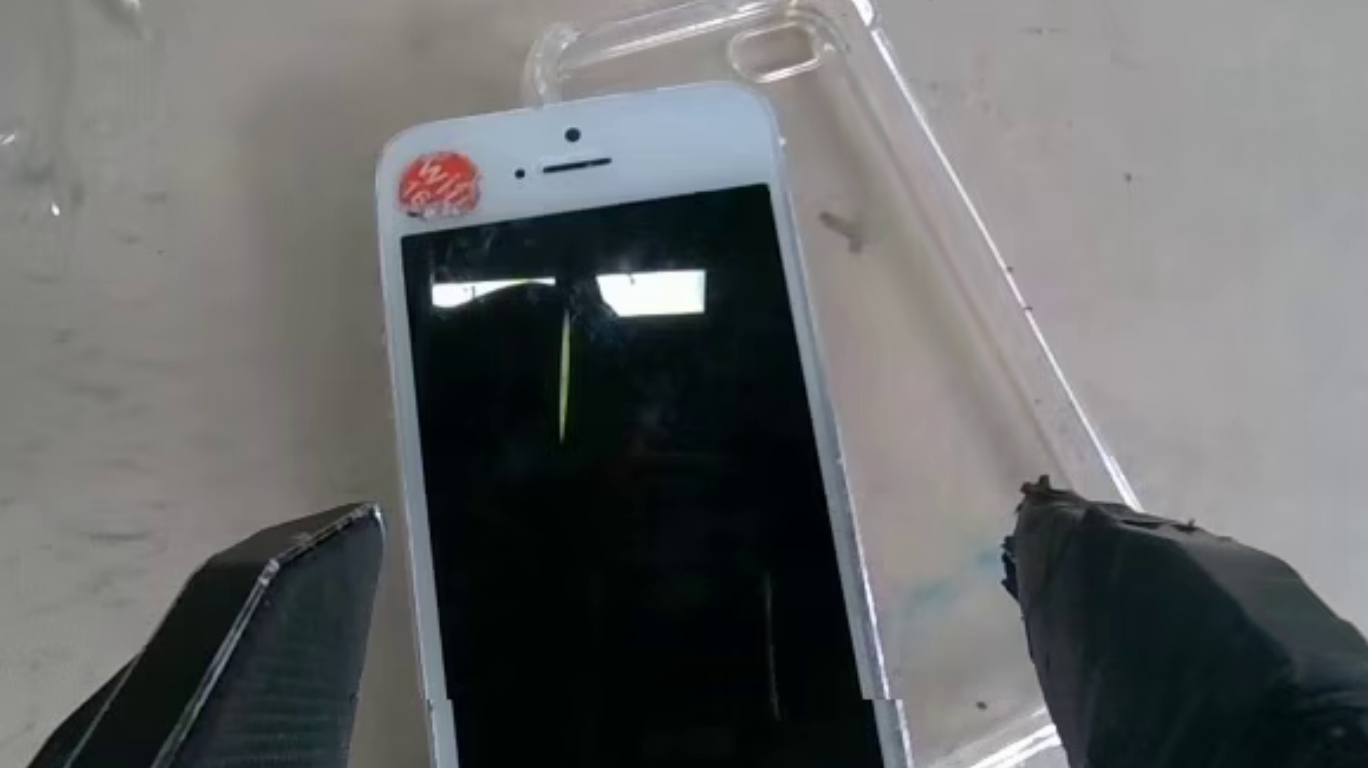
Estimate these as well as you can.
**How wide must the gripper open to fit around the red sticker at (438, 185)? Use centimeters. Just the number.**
1.1

